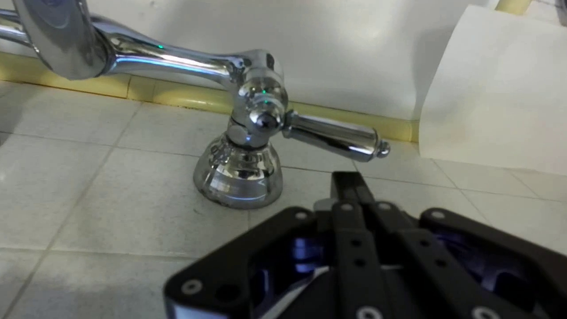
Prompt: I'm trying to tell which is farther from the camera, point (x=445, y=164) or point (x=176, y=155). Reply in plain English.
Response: It would be point (x=445, y=164).

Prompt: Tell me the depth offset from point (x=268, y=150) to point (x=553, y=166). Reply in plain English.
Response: Roughly 175 millimetres.

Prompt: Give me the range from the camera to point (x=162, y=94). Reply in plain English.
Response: Around 342 millimetres.

